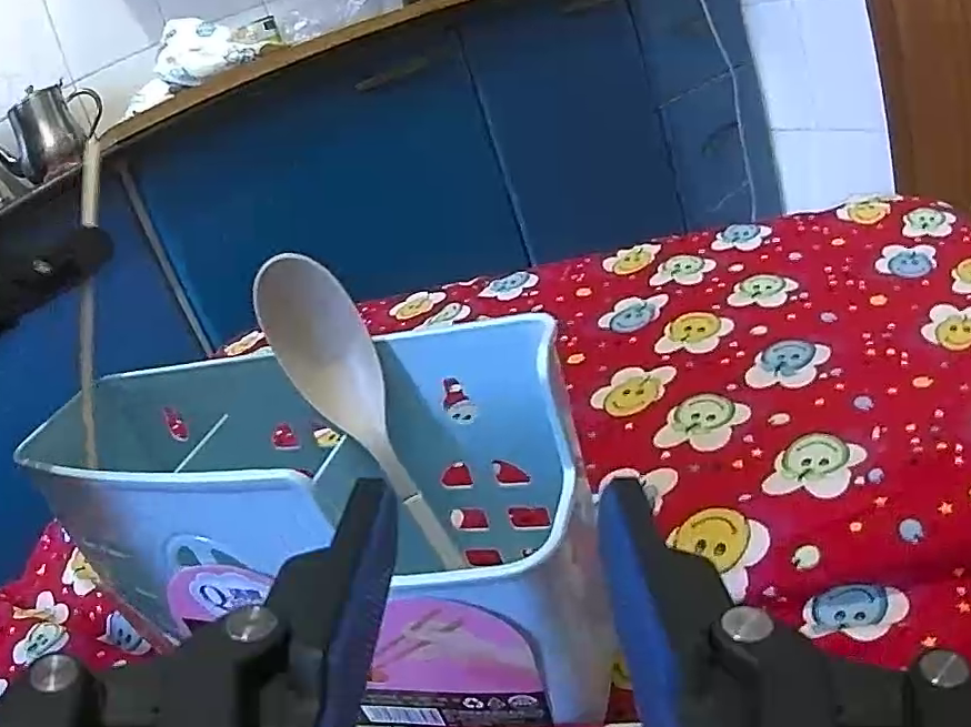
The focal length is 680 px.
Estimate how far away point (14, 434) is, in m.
0.580
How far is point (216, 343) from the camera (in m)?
0.719
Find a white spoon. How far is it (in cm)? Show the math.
Location: (309, 317)
Edge pixels: (276, 256), (413, 519)
Size in the image = sqrt((413 - 276)^2 + (519 - 256)^2) = 297 px
Actual size ≈ 8.7 cm
Distance = focal length * actual size / size in the image = 680 * 8.7 / 297 = 19.9 cm
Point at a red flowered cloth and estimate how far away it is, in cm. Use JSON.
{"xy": [846, 407], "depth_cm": 25.0}
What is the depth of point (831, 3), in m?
1.143
